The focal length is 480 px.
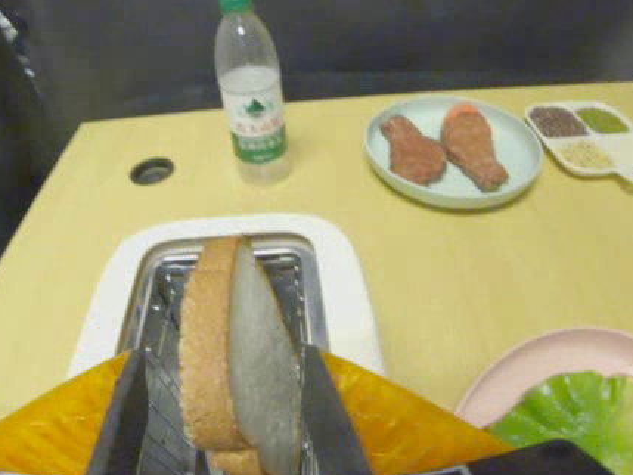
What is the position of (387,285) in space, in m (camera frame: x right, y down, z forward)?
(0.063, 0.049, 0.422)

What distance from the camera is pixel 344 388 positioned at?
12.3cm

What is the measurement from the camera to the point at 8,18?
0.566m

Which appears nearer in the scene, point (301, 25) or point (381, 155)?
point (381, 155)

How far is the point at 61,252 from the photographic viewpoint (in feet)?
1.520

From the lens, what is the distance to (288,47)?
2.334 feet

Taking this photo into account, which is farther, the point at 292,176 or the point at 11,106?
the point at 11,106

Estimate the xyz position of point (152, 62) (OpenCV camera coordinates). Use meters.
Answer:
(-0.261, -0.324, 0.703)

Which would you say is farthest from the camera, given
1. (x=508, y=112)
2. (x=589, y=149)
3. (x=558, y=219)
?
(x=508, y=112)

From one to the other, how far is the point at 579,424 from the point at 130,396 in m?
0.277

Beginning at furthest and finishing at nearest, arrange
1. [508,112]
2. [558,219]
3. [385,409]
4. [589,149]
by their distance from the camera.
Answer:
[508,112] > [589,149] > [558,219] > [385,409]

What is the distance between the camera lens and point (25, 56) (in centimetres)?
62.4

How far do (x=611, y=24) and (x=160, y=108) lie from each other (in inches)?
33.54

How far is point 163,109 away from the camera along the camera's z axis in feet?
2.513

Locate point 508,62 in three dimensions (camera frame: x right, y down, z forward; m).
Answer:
(0.348, -0.330, 0.749)

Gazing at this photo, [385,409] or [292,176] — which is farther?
[292,176]

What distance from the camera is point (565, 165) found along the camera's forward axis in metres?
0.511

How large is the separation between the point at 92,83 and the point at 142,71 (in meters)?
0.090

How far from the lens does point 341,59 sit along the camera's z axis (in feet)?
2.412

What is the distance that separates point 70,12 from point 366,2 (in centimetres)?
47.1

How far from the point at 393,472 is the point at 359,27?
0.746m

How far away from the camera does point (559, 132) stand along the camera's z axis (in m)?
0.560

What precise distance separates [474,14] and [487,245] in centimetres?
48.8
